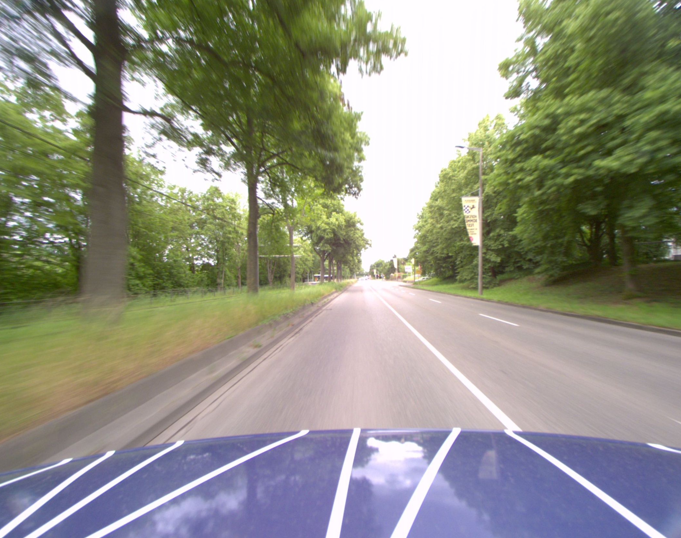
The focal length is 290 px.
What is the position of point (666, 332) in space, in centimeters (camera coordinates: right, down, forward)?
(871, 168, 728)

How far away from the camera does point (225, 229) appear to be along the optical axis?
118 ft

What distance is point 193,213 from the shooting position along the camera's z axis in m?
36.9

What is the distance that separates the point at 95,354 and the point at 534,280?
2692cm

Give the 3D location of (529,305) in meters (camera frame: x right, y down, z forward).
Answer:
(9.58, 1.83, 14.26)

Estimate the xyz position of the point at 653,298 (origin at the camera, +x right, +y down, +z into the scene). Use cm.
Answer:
(1306, 122, 1145)

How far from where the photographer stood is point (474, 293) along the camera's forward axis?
2520 centimetres

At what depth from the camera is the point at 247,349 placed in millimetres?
6580

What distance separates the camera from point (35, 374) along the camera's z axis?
2.94 metres

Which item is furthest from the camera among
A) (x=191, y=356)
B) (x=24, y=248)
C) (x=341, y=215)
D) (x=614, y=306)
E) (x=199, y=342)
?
(x=341, y=215)

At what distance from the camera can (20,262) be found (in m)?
16.8

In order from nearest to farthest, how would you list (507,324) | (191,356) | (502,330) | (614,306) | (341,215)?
(191,356) < (502,330) < (507,324) < (614,306) < (341,215)

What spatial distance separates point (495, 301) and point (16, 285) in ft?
85.9

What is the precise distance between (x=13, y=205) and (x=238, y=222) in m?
27.8

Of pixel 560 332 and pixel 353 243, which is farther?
pixel 353 243

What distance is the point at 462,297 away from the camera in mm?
23154

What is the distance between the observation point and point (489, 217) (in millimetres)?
24469

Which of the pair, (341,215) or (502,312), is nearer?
(502,312)

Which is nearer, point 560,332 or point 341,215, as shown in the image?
point 560,332

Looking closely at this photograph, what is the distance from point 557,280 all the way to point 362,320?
663 inches

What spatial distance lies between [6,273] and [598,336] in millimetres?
25446

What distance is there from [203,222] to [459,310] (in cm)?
3284

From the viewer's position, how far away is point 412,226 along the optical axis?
2285 inches
